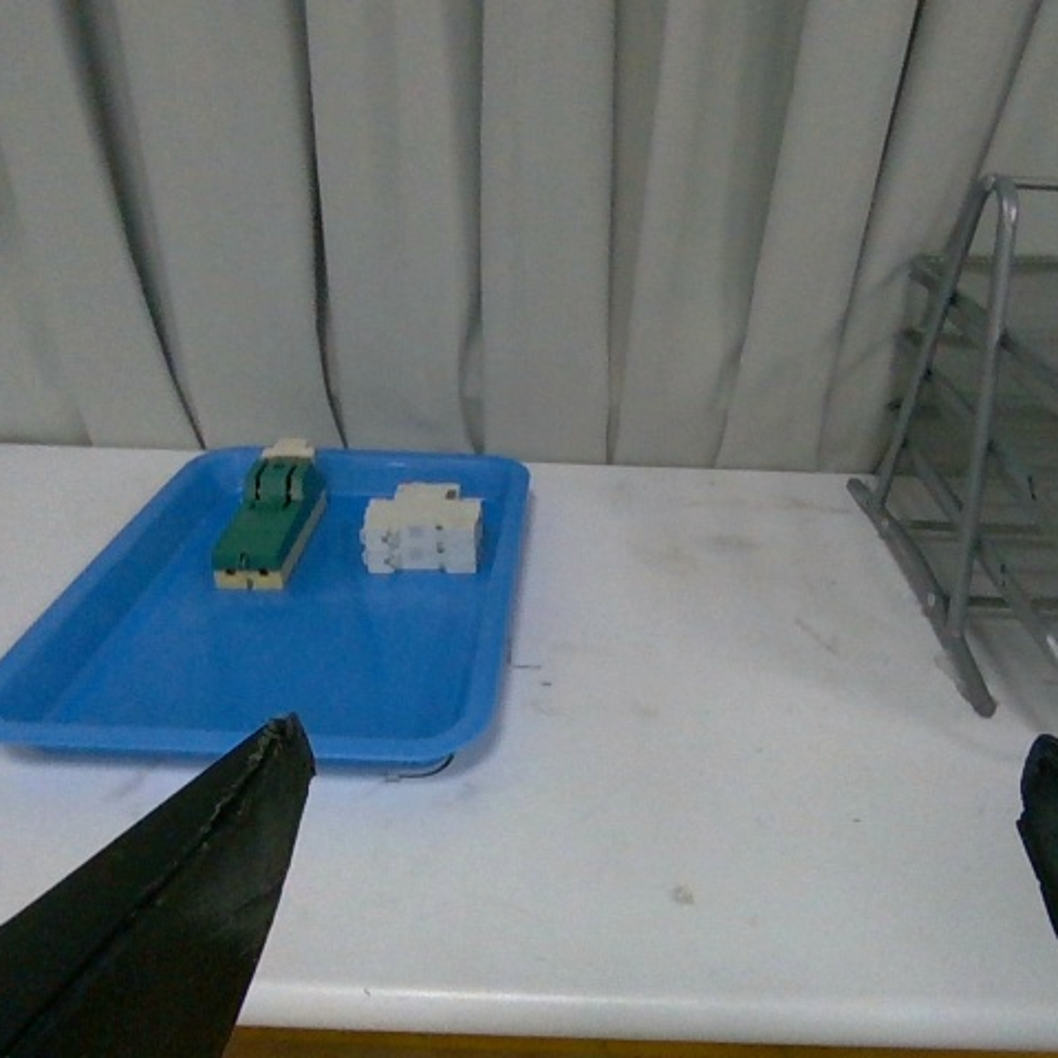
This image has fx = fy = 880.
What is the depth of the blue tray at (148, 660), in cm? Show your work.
True size ~ 25.7 cm
Opposite edges: (64, 592), (511, 615)
Size in the image = sqrt((511 - 64)**2 + (615 - 592)**2) = 448 px
Depth = focal length * true size / size in the image = 880 * 25.7 / 448 = 50.5 cm
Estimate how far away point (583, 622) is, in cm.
55.2
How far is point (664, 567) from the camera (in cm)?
61.1
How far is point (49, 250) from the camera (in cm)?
62.5
